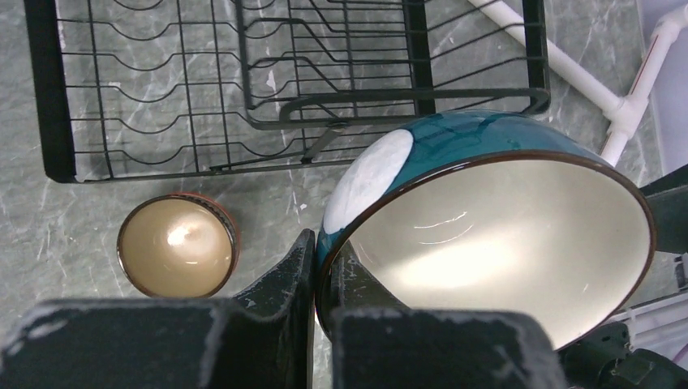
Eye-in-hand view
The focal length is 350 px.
The additional distance from the camera to the spot at (472, 230), beyond the spot at (478, 335), is 4.9 inches.
Of the spot at (279, 245) and the spot at (165, 231), the lower depth value goes to the spot at (165, 231).
The spot at (38, 46) has a depth from the camera of 13.9 inches.
Measured from the camera, the closer of the spot at (129, 160) and the spot at (360, 75) is the spot at (129, 160).
The distance from the spot at (360, 75) to the spot at (129, 160) is 11.9 inches.
